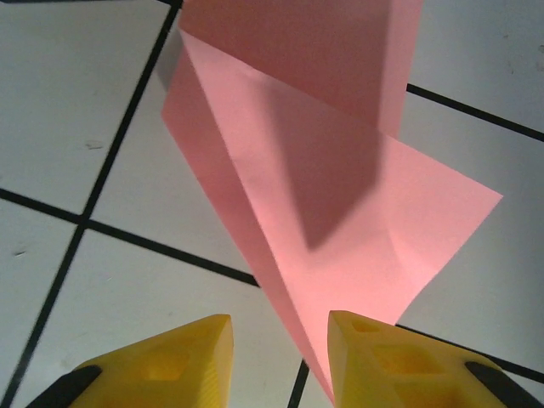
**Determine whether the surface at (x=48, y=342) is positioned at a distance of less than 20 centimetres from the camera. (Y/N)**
Y.

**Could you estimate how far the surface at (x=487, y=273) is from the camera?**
14.0 centimetres.

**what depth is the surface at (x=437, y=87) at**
14.8 centimetres.

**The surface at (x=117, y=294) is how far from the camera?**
12.8 centimetres.

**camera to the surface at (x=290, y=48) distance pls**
14.5 centimetres.

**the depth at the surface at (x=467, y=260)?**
14.0 centimetres.

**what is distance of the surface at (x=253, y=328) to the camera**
13.0 centimetres.

